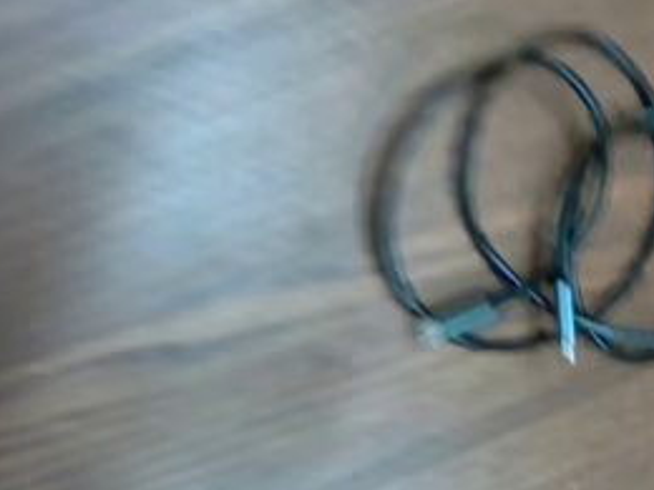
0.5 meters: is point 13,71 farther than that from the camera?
nope
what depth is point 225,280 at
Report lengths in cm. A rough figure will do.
28 centimeters, roughly.
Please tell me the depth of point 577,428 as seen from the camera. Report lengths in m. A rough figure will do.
Somewhere near 0.31 meters.
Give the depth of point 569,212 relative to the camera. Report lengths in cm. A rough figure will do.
That's 30 centimeters.
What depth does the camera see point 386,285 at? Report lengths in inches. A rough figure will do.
It's about 11 inches away.
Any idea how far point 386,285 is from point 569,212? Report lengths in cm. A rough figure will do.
Looks like 8 centimeters.
